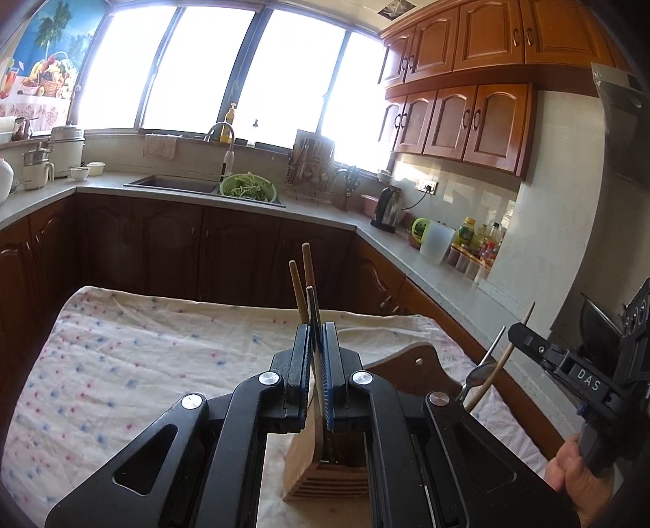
range to the metal spoon near 475,375: 0.17m
distance between the floral cloth near 122,365 and the green colander near 248,187: 1.15m
depth at the spot at pixel 236,399: 0.07m
the wooden utensil holder near 325,475 to the metal spoon near 475,375 straight line: 0.15m
the wooden utensil holder near 325,475 z distance from camera: 0.13m
farther of the spot at pixel 196,255 and the spot at pixel 415,414: the spot at pixel 196,255
range the spot at pixel 213,255 to the spot at pixel 415,414: 1.14m
farthest of the floral cloth near 122,365 and the green colander near 248,187: the green colander
